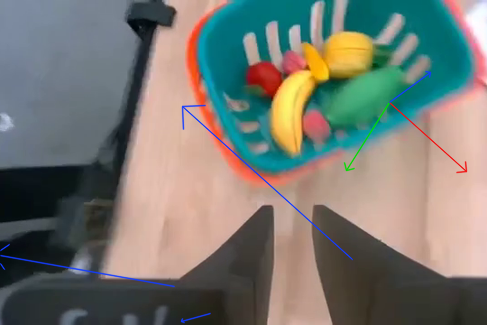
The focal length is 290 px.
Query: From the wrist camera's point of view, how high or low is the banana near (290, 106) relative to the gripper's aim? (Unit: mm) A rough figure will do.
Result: 5 mm up
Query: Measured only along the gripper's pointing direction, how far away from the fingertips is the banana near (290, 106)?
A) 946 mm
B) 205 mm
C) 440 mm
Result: B
